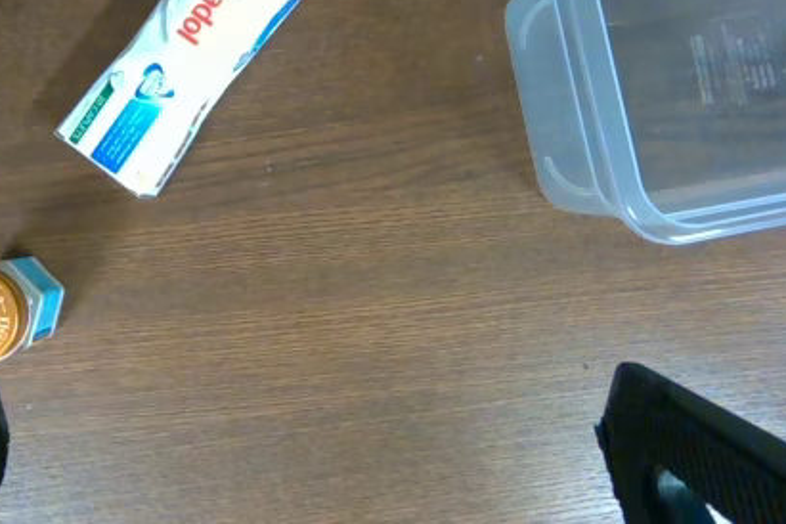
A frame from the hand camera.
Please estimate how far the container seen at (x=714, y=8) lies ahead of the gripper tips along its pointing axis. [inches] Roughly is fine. Roughly 10 in ahead of the tips.
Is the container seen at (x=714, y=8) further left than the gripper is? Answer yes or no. no
